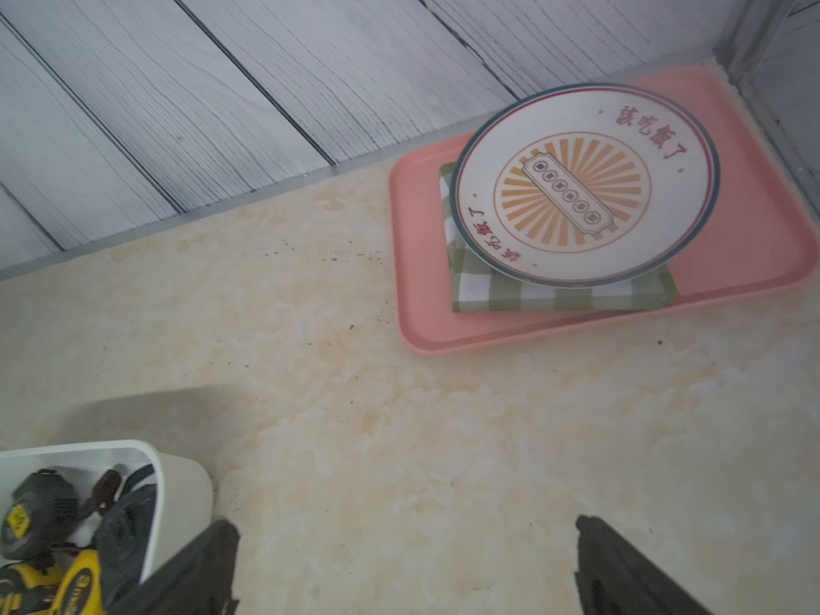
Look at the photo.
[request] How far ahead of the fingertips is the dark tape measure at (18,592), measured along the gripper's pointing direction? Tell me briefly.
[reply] 107 mm from the fingertips.
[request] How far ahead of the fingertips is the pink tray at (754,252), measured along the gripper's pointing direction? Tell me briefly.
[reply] 192 mm from the fingertips.
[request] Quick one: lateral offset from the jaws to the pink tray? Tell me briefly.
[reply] Should be 253 mm to the right.
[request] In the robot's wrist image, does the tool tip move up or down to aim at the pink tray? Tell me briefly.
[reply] That's a move up.
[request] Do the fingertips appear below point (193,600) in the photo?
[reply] No.
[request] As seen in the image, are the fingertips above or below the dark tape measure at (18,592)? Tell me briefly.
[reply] The fingertips appear above the dark tape measure at (18,592) in the image.
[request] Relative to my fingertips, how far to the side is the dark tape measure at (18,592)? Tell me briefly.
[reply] From here, 339 mm to the left.
